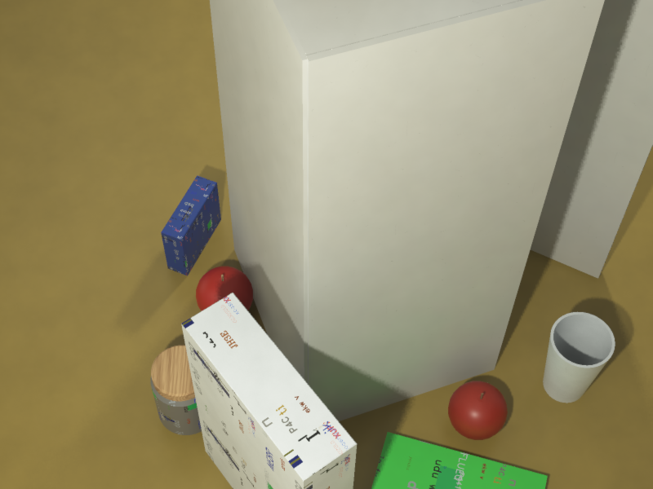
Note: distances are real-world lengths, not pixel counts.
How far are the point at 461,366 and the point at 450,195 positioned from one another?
33.5 cm

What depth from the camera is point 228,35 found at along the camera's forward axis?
937 mm

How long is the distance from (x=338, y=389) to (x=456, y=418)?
13.1 cm

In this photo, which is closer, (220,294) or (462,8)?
(462,8)

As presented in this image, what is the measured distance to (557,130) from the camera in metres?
0.878

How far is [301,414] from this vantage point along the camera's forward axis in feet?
2.919

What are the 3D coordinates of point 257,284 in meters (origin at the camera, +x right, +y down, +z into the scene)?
(-0.076, 0.045, 1.204)

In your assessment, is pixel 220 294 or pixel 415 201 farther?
pixel 220 294

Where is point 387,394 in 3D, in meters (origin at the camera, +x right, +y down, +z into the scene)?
(0.065, 0.161, 1.170)

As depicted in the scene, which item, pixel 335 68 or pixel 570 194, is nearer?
pixel 335 68

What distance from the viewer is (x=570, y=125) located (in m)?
1.121

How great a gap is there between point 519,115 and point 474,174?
6.8cm

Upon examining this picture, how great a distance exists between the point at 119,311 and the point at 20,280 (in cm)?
12.7

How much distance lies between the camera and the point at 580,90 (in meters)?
1.077

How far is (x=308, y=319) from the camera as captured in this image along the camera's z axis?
0.982 metres

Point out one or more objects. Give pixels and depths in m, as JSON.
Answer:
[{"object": "jar", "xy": [175, 391], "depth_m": 1.094}, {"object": "cup", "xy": [579, 348], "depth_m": 1.188}]

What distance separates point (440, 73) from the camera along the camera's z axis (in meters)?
0.766

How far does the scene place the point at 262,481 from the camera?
0.991 m
